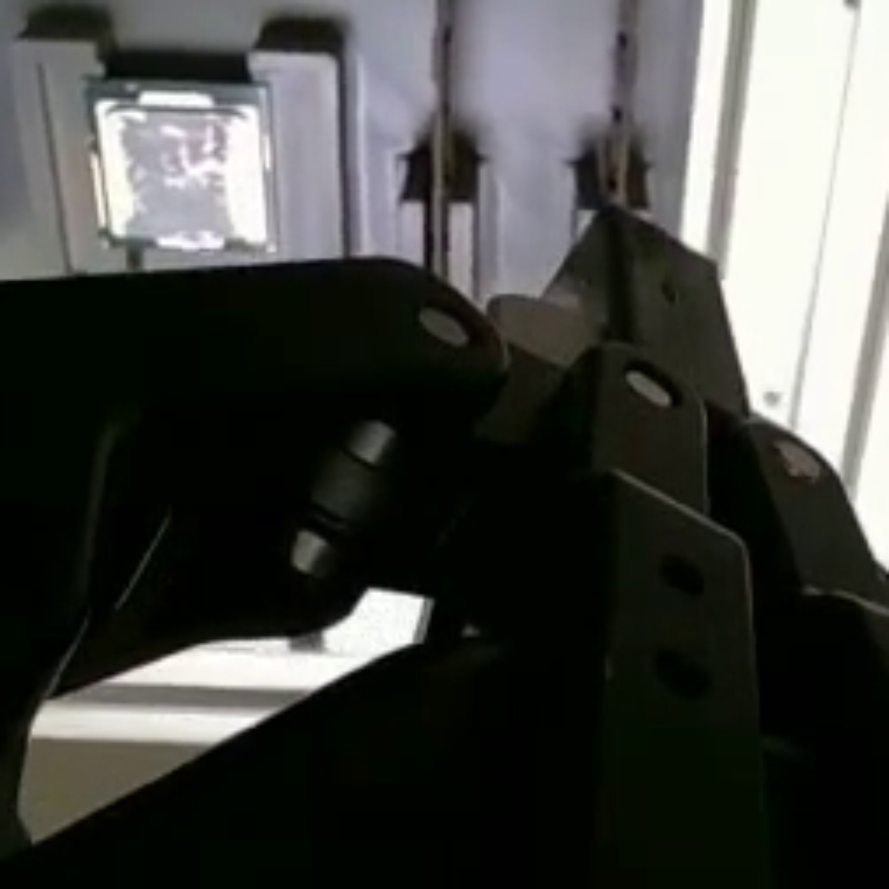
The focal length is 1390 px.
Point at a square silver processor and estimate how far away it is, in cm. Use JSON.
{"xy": [183, 152], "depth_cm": 28.1}
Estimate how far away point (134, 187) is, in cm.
28.4
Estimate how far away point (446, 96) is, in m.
0.285
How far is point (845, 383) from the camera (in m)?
0.334
